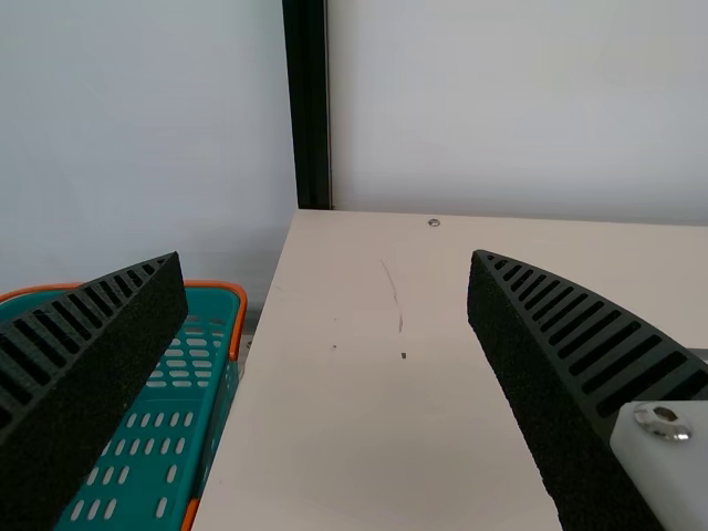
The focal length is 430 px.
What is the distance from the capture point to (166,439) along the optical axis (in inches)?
20.71

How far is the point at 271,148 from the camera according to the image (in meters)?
0.531

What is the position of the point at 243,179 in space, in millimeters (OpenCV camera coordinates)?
(-143, -102, 558)

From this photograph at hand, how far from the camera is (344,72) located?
479 mm

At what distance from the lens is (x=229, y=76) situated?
483 mm

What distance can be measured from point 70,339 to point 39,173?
0.612m

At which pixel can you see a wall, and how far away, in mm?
[510, 111], 499 mm

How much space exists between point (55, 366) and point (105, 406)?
1.5 centimetres

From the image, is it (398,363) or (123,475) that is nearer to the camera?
(398,363)

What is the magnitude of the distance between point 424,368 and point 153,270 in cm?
27.6

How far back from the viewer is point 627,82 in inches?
18.79

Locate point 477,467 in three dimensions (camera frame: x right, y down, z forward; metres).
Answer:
(0.083, 0.140, 0.288)

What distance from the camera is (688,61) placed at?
463 mm

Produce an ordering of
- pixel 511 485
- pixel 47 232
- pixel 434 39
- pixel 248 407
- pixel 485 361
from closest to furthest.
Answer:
pixel 511 485 < pixel 248 407 < pixel 485 361 < pixel 434 39 < pixel 47 232

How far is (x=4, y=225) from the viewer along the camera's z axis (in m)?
0.612

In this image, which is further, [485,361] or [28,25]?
[28,25]

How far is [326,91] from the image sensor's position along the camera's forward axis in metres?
0.465

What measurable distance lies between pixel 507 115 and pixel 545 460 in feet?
1.614
